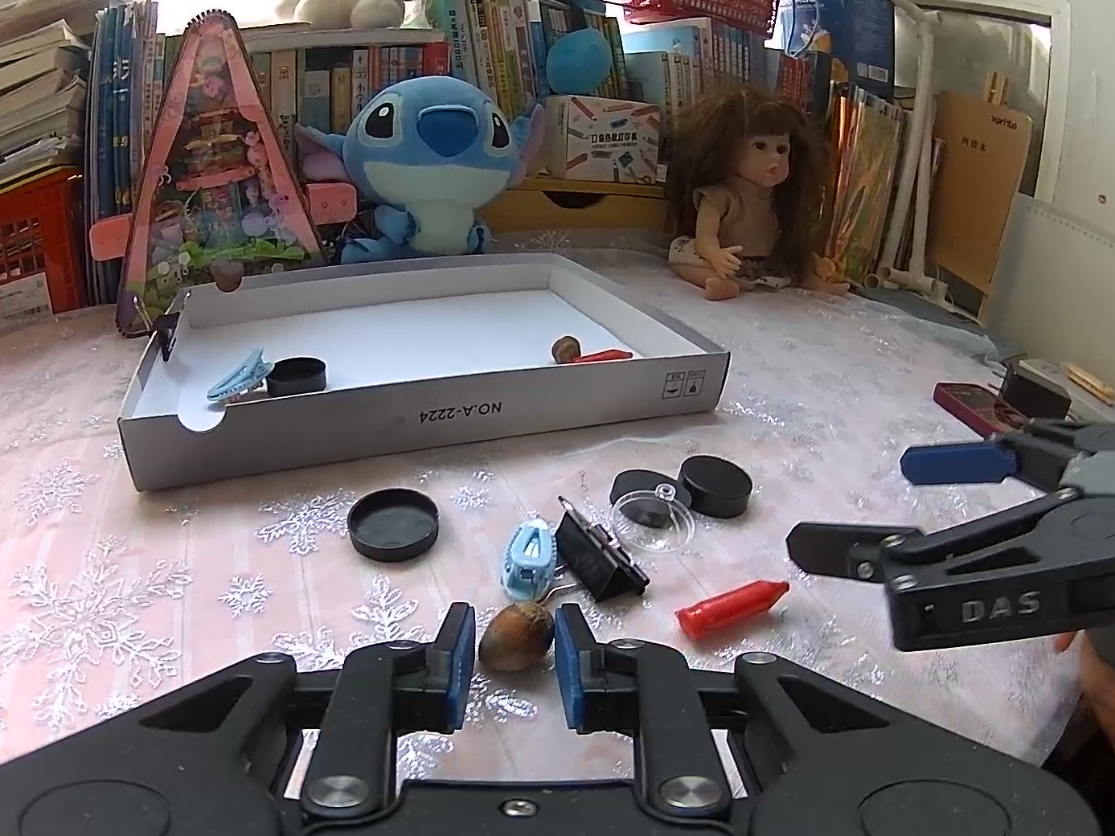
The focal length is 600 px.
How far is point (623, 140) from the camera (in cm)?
57.5
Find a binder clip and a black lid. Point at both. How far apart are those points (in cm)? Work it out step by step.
Binder clip: pixel (592, 551), depth ≈ 19.9 cm
Black lid: pixel (391, 522), depth ≈ 21.5 cm
Gap across the image ≈ 7.1 cm
Depth gap = 21.5 - 19.9 = 1.6 cm
Distance = √(gap across the image² + depth gap²) = √(7.1² + 1.6²) = 7.3 cm
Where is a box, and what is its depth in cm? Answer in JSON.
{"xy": [435, 352], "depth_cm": 35.7}
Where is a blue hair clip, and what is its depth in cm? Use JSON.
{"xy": [252, 370], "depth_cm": 28.4}
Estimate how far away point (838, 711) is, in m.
0.076
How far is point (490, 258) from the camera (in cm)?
45.5
